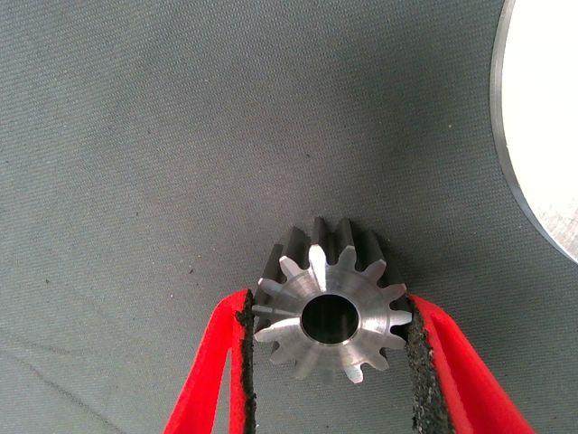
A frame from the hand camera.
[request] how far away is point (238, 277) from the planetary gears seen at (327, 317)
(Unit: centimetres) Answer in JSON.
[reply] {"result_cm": 3.8}
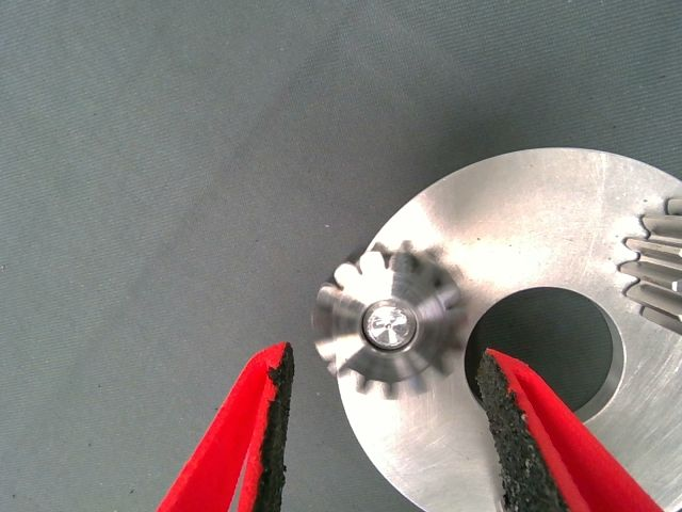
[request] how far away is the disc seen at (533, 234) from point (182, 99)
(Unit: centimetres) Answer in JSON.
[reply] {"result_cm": 12.6}
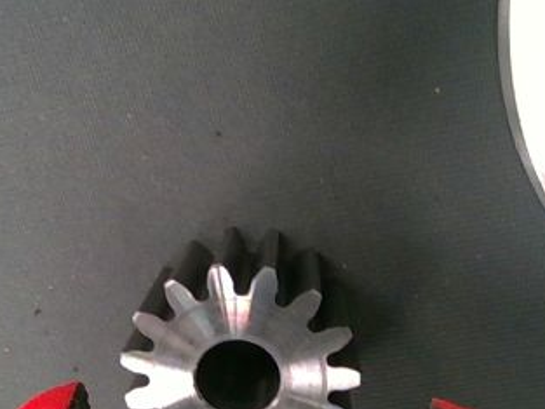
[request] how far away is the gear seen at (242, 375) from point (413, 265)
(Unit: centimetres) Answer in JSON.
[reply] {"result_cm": 4.1}
